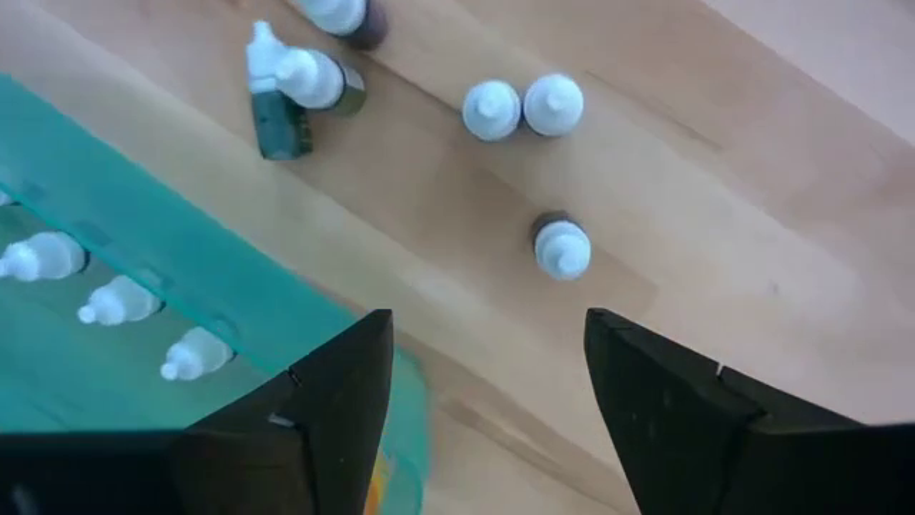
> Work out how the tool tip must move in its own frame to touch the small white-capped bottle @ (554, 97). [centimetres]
1.7 right, 5.1 up and 4.0 forward
